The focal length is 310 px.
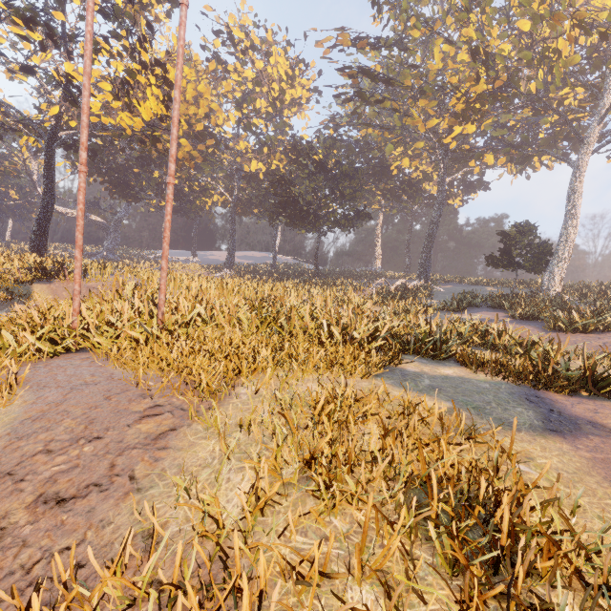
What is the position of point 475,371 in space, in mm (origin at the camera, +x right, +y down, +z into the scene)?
(4173, 1625, 7480)

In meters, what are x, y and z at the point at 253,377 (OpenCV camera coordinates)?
(-0.96, 1.32, 5.61)

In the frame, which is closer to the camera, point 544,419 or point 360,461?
point 360,461

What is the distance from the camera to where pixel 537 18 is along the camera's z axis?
20.8 meters

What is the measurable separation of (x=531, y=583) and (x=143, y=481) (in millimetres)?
3447

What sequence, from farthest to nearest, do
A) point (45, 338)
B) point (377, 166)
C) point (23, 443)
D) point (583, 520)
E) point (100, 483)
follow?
point (377, 166), point (45, 338), point (23, 443), point (100, 483), point (583, 520)

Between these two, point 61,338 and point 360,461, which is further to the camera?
point 61,338

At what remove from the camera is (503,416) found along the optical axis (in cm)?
500

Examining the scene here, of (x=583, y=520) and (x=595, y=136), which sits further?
(x=595, y=136)

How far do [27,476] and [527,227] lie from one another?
106ft

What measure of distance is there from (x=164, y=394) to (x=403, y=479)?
150 inches

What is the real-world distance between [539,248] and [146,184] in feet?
168

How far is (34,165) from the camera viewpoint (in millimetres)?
53969

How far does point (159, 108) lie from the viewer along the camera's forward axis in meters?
23.4

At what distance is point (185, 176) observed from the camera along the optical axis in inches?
1764

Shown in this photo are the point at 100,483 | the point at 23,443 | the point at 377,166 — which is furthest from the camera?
the point at 377,166

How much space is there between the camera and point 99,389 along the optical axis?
5031 millimetres

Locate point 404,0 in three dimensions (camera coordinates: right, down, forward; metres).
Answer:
(7.63, -23.56, 23.59)

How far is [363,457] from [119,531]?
2.42m

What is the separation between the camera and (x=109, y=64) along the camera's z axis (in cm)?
2147

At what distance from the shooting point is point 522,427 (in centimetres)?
467

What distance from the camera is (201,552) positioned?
202 cm

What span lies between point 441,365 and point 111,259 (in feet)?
192
